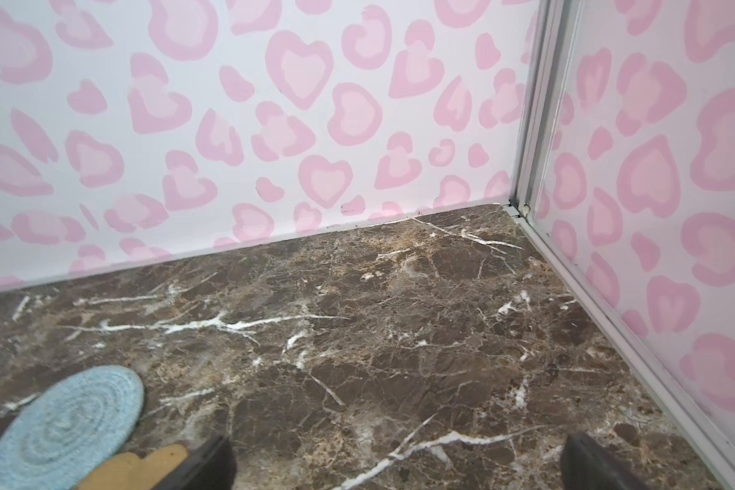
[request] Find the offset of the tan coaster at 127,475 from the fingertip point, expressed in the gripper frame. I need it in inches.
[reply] 7.9 to the left, 6.4 down and 3.9 forward
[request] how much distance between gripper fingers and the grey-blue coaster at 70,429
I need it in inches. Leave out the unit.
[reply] 13.4
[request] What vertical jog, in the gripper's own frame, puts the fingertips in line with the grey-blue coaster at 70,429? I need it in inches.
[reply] 6.3 down
